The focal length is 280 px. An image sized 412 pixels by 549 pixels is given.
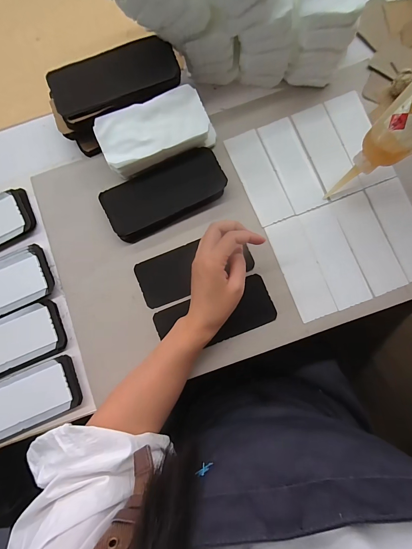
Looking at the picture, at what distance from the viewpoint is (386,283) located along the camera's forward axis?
394 millimetres

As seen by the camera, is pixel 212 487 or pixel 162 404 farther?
pixel 162 404

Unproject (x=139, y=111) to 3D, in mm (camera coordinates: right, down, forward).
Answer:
(-88, -216, 377)

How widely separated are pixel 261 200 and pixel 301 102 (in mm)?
167

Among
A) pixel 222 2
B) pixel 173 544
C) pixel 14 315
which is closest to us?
pixel 173 544

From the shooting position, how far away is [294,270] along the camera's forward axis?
402mm

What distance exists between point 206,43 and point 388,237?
0.37m

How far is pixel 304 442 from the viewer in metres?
0.24

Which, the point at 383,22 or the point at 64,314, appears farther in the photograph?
the point at 383,22

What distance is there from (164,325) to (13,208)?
280 millimetres

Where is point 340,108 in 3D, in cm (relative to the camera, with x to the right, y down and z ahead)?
(20.3, -24.9, 43.0)

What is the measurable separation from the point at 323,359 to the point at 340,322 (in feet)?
0.51

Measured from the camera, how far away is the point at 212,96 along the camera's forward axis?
1.475ft

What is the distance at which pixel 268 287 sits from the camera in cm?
40.0

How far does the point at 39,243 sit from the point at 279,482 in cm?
42.0

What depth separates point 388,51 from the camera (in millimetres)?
431

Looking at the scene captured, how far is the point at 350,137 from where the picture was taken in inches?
16.59

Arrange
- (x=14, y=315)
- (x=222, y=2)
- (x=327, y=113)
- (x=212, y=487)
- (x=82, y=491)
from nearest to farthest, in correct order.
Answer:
1. (x=212, y=487)
2. (x=82, y=491)
3. (x=222, y=2)
4. (x=14, y=315)
5. (x=327, y=113)

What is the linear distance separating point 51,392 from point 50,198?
0.919ft

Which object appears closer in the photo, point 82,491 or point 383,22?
point 82,491

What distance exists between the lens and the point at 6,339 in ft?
1.35

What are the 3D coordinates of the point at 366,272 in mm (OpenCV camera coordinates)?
(228, -3, 399)

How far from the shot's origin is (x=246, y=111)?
0.44 meters
